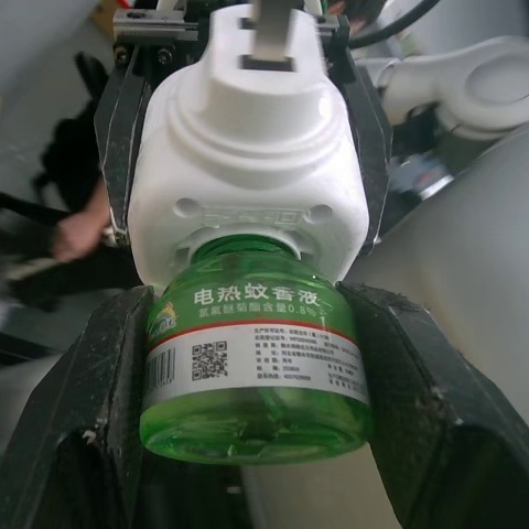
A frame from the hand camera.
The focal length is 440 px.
> Hey, how wide's the green liquid bottle @ (252, 358) (mm)? Leave out the unit.
34
> What depth does the camera see the green liquid bottle @ (252, 358) at (mm)? Leave out the unit.
66
